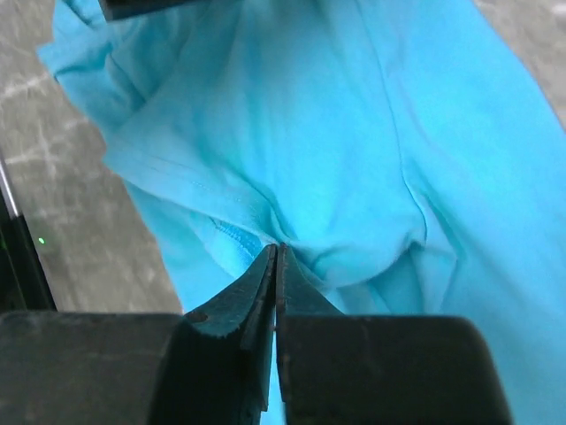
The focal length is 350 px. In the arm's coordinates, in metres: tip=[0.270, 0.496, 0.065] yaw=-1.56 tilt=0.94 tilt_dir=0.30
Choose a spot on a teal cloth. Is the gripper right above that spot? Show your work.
Teal cloth: pixel (376, 136)
Going straight down, the gripper lands at: (300, 248)
Offset right in the picture ~ 0.037 m
Offset up in the picture ~ 0.056 m
Picture right, in the arm's axes = (cos(yaw), sin(yaw)) = (cos(-1.56), sin(-1.56)) = (0.011, -1.000)
Picture up, in the arm's axes = (-sin(yaw), cos(yaw)) = (1.000, 0.011)
Move = offset right * picture right + offset up * picture up = 0.037 * (0.011, -1.000) + 0.056 * (1.000, 0.011) = (0.056, -0.036) m
New position = tip + move = (0.270, 0.496) + (0.056, -0.036) = (0.326, 0.460) m
Length of the move = sqrt(0.056**2 + (-0.036)**2) = 0.067 m
Lined up (within 0.02 m)? 0.067 >= 0.02, so no
